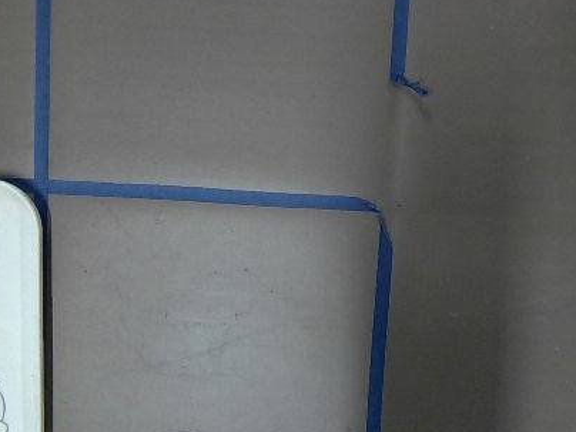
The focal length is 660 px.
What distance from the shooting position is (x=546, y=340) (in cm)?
45.3

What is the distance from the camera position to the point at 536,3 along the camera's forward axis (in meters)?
0.429

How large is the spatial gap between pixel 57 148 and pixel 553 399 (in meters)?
0.390

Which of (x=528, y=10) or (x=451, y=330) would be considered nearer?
(x=528, y=10)

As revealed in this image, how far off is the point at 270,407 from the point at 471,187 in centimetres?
21.2

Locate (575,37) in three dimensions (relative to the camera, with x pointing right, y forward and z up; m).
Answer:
(0.193, 0.429, 0.120)

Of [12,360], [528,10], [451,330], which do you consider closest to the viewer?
[528,10]

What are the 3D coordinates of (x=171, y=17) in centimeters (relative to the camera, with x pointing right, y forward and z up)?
(-7.8, 45.5, 13.4)

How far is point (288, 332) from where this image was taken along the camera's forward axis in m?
0.471

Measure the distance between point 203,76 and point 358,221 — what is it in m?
0.145

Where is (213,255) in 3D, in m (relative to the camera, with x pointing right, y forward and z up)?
(-0.052, 0.470, -0.028)

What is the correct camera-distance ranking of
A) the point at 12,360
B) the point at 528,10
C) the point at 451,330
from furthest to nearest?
the point at 12,360
the point at 451,330
the point at 528,10

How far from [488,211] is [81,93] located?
0.952 feet

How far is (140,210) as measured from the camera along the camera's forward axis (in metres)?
0.472

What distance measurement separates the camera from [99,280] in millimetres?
480

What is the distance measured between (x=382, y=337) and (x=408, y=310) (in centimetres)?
2.7

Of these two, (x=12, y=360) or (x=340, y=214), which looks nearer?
(x=340, y=214)

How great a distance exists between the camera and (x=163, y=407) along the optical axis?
1.595 feet

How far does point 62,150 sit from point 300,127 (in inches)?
6.48

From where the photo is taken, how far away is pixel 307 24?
0.446 m

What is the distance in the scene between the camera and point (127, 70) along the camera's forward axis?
462mm

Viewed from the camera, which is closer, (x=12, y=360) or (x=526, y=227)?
(x=526, y=227)

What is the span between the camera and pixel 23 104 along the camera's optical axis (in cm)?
47.1
